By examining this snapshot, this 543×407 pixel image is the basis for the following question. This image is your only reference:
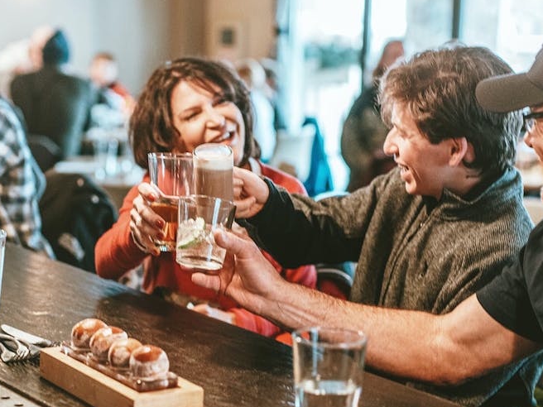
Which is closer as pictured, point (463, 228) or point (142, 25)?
point (463, 228)

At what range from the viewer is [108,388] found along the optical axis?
1388 millimetres

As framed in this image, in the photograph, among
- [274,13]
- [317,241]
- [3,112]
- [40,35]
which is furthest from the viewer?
[274,13]

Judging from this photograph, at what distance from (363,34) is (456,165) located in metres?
8.27

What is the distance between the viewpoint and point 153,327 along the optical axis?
6.11ft

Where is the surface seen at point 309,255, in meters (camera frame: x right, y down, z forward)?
(0.09, 0.11, 2.29)

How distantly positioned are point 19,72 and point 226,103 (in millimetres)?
6124

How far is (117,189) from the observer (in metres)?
5.87

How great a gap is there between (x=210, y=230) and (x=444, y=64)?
627 millimetres

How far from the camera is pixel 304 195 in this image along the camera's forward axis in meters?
2.43

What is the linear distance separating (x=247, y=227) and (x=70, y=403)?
883mm

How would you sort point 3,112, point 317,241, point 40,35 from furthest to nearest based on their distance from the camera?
point 40,35 > point 3,112 > point 317,241

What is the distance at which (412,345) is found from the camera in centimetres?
179

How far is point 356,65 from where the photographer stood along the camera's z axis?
10226mm

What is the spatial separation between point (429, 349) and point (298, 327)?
23cm

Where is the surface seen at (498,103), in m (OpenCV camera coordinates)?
(0.37, -0.16, 1.69)

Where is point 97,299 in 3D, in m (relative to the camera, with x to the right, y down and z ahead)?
(-0.35, 0.19, 2.09)

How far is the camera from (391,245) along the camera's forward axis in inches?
87.1

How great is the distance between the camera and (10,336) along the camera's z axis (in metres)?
1.73

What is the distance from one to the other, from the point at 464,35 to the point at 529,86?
7999mm

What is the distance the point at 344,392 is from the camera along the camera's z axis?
1.20 m

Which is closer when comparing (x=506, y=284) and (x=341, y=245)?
(x=506, y=284)

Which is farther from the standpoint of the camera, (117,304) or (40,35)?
(40,35)
